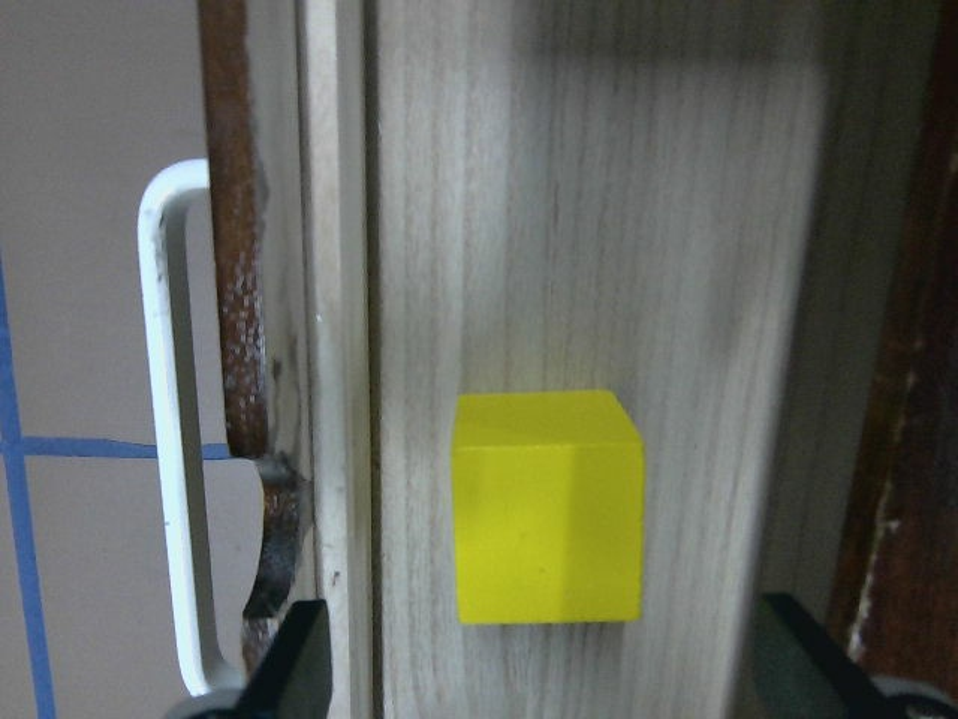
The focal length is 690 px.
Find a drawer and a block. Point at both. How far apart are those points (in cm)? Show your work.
Drawer: at (599, 225), depth ≈ 20.8 cm
Block: at (547, 508), depth ≈ 17.6 cm
Offset across the image ≈ 8.0 cm
Depth offset = 20.8 − 17.6 = 3.2 cm
Straight-line distance = √(offset across the image² + depth offset²) = √(8.0² + 3.2²) = 8.6 cm
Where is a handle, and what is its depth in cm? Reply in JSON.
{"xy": [174, 420], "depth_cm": 18.8}
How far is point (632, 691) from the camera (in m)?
0.247
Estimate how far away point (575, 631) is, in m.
0.241
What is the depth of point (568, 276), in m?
0.211
